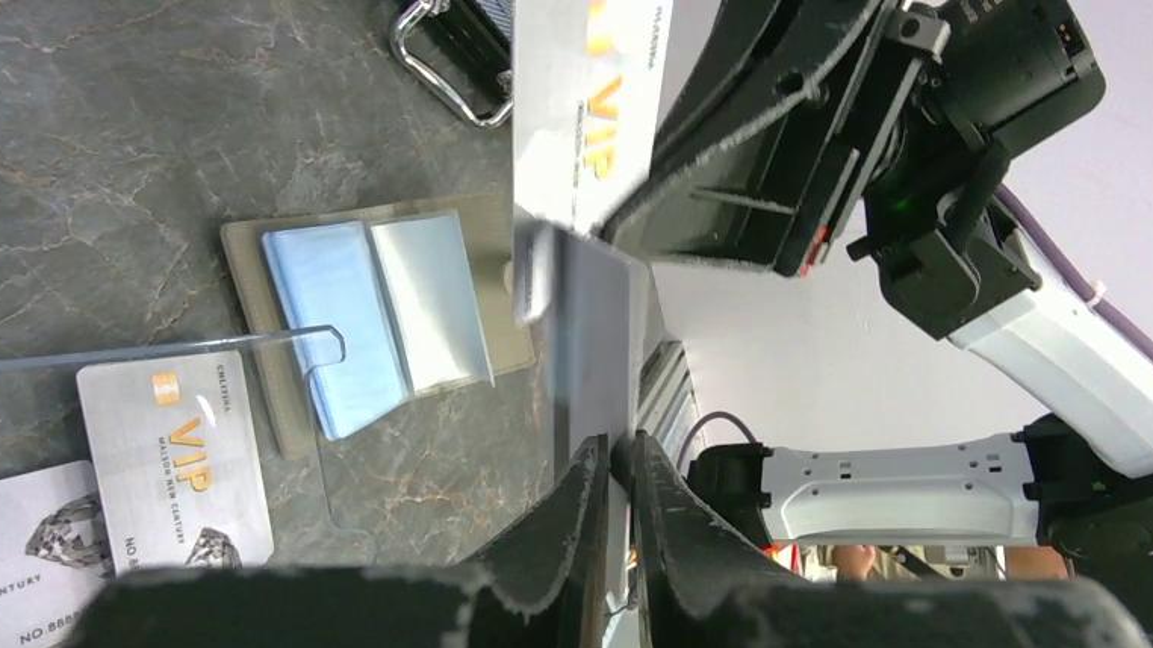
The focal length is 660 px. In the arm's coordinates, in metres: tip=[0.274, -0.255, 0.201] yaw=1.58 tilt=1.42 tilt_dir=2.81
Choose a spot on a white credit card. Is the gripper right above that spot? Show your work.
White credit card: at (167, 405)
Going straight down, the gripper lands at: (139, 491)
Offset right in the picture ~ 0.001 m
Offset up in the picture ~ 0.031 m
Picture right, in the arm's axes = (cos(yaw), sin(yaw)) = (cos(1.58), sin(1.58)) = (-0.009, 1.000)
Picture up, in the arm's axes = (-sin(yaw), cos(yaw)) = (-1.000, -0.009)
Move = offset right * picture right + offset up * picture up = 0.001 * (-0.009, 1.000) + 0.031 * (-1.000, -0.009) = (-0.031, 0.001) m
New position = tip + move = (0.274, -0.255) + (-0.031, 0.001) = (0.243, -0.254) m
Distance to move = sqrt((-0.031)**2 + 0.001**2) = 0.031 m
Lined up (within 0.02 m)? 0.031 >= 0.02, so no
